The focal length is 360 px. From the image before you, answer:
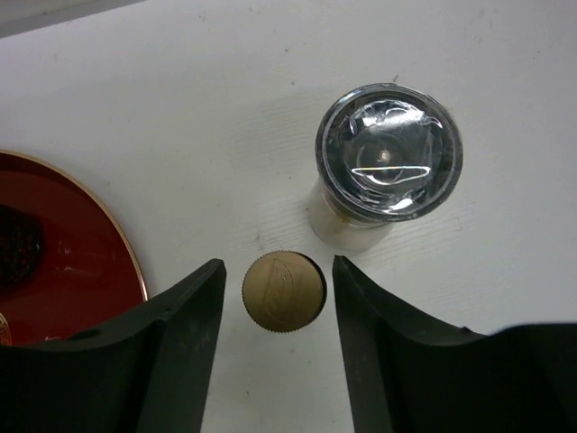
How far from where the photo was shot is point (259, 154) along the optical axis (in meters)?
0.29

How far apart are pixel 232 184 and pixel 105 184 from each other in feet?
0.34

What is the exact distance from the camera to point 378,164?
151mm

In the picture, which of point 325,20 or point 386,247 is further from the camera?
point 325,20

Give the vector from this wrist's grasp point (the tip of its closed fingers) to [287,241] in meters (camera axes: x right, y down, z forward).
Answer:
(0.003, -0.002, 0.127)

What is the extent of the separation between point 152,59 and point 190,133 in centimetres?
8.0

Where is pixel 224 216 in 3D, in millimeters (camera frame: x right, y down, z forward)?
(-51, -2, 280)

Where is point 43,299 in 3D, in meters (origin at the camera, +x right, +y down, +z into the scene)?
(-0.188, 0.061, 0.267)

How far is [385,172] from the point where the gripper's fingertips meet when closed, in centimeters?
6.0

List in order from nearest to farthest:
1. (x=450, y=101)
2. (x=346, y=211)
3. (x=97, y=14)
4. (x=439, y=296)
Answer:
(x=346, y=211), (x=439, y=296), (x=450, y=101), (x=97, y=14)

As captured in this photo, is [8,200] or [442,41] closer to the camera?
[8,200]

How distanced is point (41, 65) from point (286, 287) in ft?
1.08

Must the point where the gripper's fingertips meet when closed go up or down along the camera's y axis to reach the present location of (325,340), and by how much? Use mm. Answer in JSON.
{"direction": "down", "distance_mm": 70}

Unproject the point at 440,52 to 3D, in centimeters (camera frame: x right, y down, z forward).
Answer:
(13.0, -14.4, 30.4)

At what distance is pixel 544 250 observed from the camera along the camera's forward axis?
271 mm

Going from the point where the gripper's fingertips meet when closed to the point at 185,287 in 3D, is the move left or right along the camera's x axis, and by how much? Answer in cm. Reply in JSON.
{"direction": "left", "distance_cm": 2.7}

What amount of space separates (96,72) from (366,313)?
327 mm

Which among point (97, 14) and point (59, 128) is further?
point (97, 14)

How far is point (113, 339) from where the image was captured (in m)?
0.07

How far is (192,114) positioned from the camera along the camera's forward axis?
0.30m

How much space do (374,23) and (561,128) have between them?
180 millimetres

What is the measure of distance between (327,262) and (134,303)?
14.8 centimetres

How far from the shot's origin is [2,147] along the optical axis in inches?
11.66

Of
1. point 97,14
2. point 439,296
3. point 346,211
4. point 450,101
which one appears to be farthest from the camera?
point 97,14

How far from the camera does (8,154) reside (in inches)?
10.51

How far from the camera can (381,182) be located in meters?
0.15

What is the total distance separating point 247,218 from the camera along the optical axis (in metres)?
0.28
